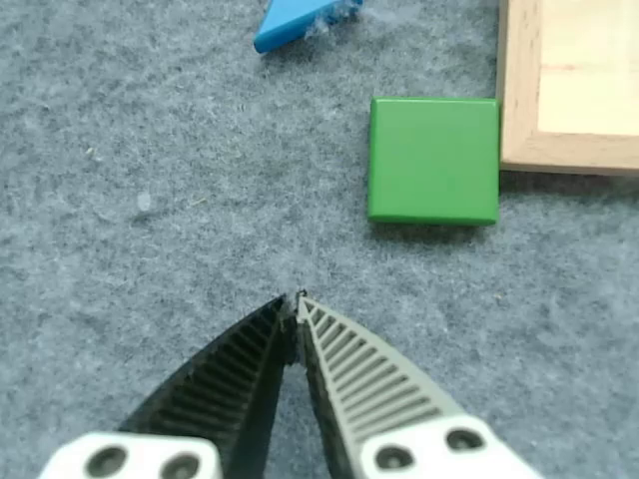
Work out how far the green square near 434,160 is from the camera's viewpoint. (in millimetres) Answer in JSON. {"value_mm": 124}
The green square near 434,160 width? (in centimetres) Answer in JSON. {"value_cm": 3.5}
